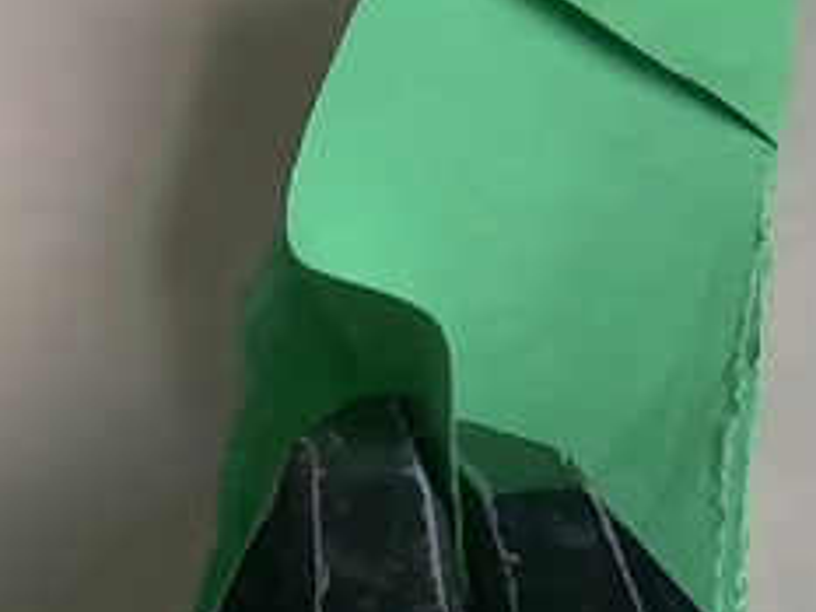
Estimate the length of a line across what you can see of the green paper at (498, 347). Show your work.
Physical size ≈ 4.4 cm
Opposite edges: (255, 286), (754, 412)
Apparent size = sqrt((754 - 255)^2 + (412 - 286)^2) = 515 px
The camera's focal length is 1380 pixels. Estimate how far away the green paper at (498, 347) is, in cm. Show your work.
Depth = focal length * physical size / apparent size = 1380 * 4.4 / 515 = 11.8 cm
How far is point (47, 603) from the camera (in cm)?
10.0
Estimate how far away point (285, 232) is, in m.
0.115
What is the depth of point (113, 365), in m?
0.112
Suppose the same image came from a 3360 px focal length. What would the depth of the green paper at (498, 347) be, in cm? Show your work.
Depth = focal length * physical size / apparent size = 3360 * 4.4 / 515 = 28.7 cm
